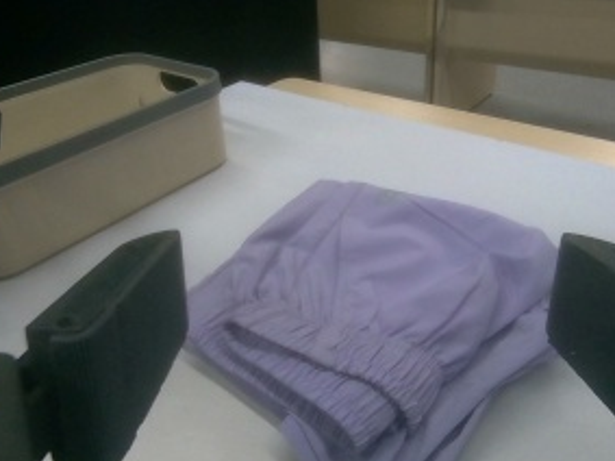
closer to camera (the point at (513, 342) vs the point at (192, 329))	the point at (513, 342)
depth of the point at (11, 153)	505 millimeters
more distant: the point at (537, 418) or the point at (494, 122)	the point at (494, 122)
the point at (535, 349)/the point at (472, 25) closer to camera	the point at (535, 349)
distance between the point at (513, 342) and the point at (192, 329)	185 millimeters
